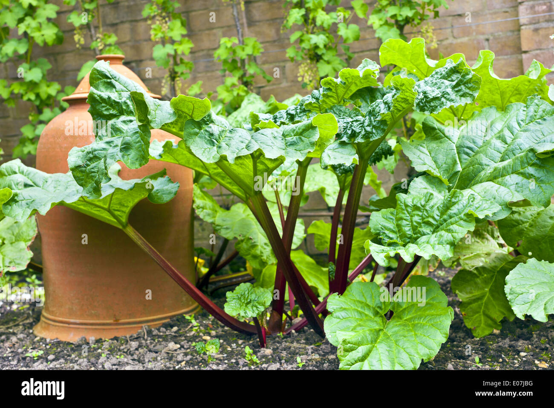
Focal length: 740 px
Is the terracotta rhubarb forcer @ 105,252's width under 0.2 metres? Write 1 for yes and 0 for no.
0
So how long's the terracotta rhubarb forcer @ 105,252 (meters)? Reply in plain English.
The overall length of the terracotta rhubarb forcer @ 105,252 works out to 0.7 metres.
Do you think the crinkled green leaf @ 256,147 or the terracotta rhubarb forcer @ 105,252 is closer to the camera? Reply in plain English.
Of the crinkled green leaf @ 256,147 and the terracotta rhubarb forcer @ 105,252, nearest the camera position is the crinkled green leaf.
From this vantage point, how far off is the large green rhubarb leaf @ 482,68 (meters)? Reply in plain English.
From the lens, the large green rhubarb leaf @ 482,68 is about 1.6 metres away.
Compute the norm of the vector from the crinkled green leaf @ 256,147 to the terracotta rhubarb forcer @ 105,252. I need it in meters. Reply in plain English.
The 3D distance between the crinkled green leaf @ 256,147 and the terracotta rhubarb forcer @ 105,252 comes to 0.6 metres.
